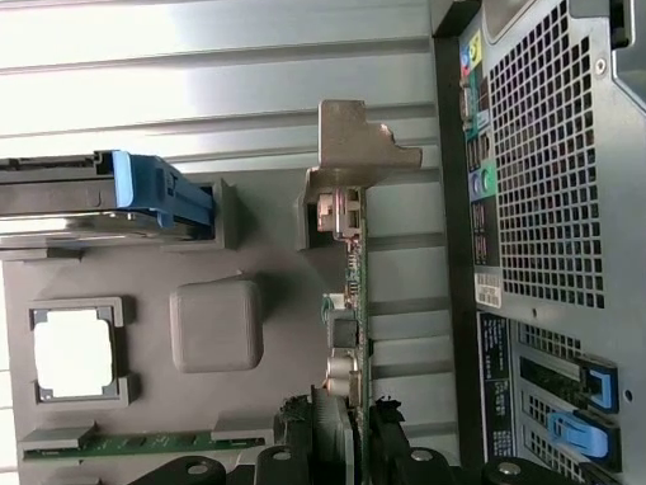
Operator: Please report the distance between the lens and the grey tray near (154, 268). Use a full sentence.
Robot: The range from the camera to the grey tray near (154, 268) is 11.8 in.
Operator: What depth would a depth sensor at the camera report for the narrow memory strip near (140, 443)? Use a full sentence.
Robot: Looking through the camera, the narrow memory strip near (140, 443) is about 11.1 in away.
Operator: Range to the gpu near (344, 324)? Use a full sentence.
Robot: The gpu near (344, 324) appears at a camera distance of 5.9 in.
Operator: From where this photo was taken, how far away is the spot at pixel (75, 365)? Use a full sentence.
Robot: The spot at pixel (75, 365) has a depth from the camera of 11.1 in.
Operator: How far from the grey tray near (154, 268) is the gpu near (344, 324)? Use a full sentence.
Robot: The segment joining the gpu near (344, 324) and the grey tray near (154, 268) has a length of 7.3 in.
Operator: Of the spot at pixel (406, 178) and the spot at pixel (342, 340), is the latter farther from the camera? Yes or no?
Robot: No
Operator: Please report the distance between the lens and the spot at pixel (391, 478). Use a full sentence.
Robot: The spot at pixel (391, 478) lies at roughly 4.2 in from the camera.
